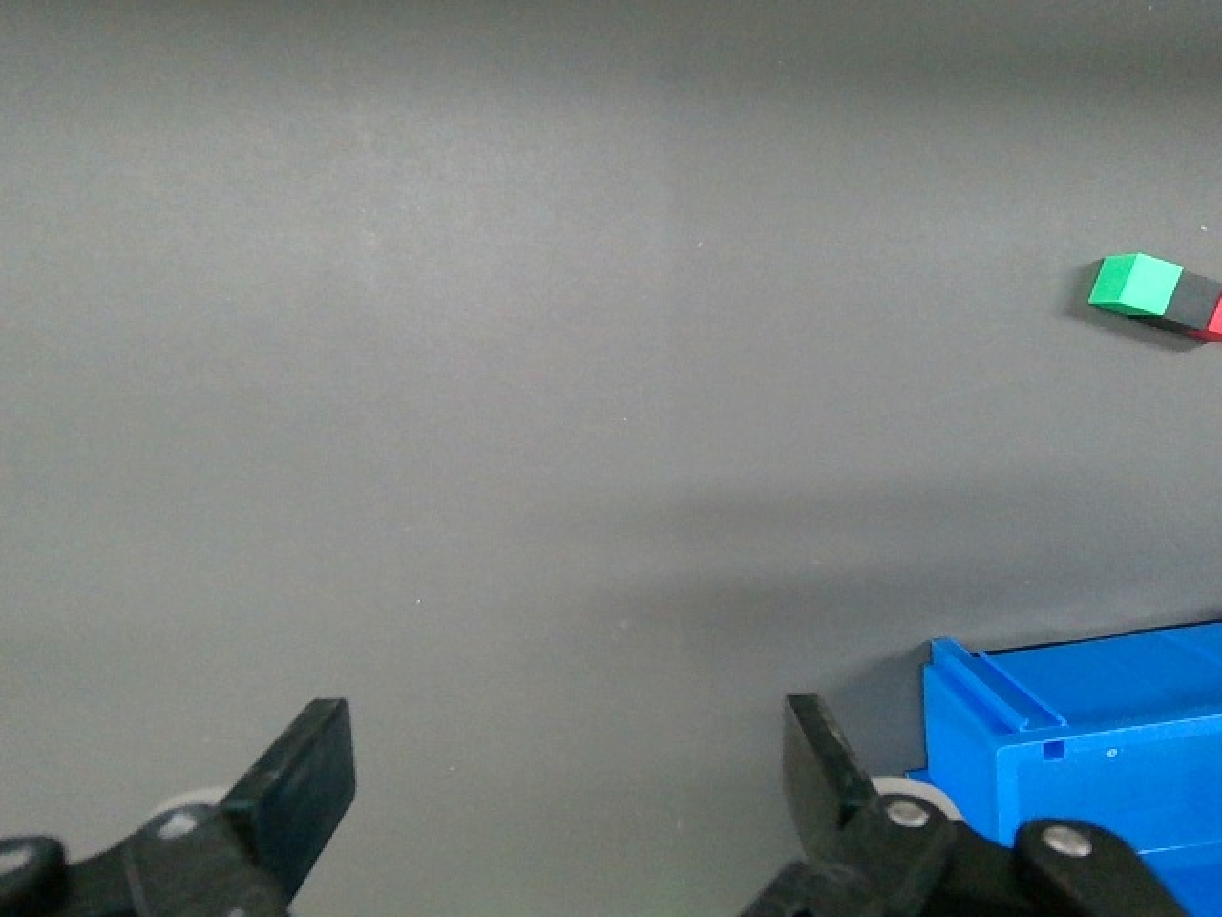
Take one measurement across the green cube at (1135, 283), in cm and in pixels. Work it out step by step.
Real size ≈ 4.0 cm
Edge pixels: (1126, 313), (1145, 255)
Size in pixels = √((1145 − 1126)² + (313 − 255)²) = 61 px
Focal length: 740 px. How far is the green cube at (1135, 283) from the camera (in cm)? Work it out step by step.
Distance from the camera = focal length × real size / size in pixels = 740 × 4.0 / 61 = 48.5 cm
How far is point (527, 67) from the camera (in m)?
0.50
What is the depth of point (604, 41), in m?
0.50
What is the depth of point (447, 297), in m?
0.53
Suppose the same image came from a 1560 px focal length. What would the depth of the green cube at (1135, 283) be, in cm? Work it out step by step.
Distance from the camera = focal length × real size / size in pixels = 1560 × 4.0 / 61 = 102.3 cm
